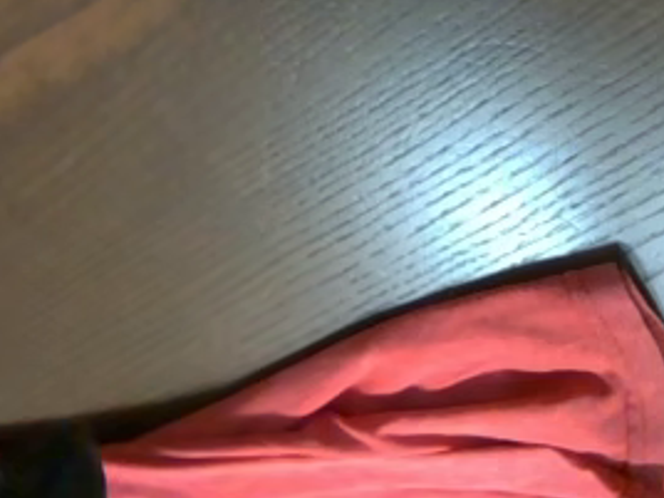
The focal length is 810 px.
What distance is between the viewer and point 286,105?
0.27 m

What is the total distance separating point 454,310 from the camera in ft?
0.97

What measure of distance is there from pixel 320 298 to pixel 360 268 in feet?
0.07

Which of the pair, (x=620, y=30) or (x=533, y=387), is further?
(x=533, y=387)

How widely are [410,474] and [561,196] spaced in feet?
0.45

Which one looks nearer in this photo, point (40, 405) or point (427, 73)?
point (427, 73)

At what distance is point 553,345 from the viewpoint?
293 millimetres

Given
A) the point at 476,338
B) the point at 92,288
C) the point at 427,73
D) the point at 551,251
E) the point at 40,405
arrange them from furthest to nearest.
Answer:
the point at 40,405 → the point at 92,288 → the point at 476,338 → the point at 551,251 → the point at 427,73

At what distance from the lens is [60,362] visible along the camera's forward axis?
346 mm

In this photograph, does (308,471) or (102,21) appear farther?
(308,471)

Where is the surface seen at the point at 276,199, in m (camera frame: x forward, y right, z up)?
(0.285, -0.018, 0.017)

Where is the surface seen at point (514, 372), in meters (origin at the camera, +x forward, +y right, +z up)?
(0.303, 0.070, -0.047)

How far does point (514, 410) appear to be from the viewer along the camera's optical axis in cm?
30.6

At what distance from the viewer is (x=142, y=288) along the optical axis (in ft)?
1.04

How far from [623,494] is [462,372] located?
0.291 feet

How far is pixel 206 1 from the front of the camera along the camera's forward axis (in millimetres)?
250

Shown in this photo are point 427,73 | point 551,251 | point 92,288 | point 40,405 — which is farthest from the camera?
point 40,405

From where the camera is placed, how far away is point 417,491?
1.136 ft

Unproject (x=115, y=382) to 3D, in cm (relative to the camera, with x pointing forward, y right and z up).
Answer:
(34.8, -8.3, -5.3)

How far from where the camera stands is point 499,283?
0.946ft

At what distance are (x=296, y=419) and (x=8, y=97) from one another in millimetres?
157

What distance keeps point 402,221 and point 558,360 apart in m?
0.08

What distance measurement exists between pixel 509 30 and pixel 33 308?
209 millimetres
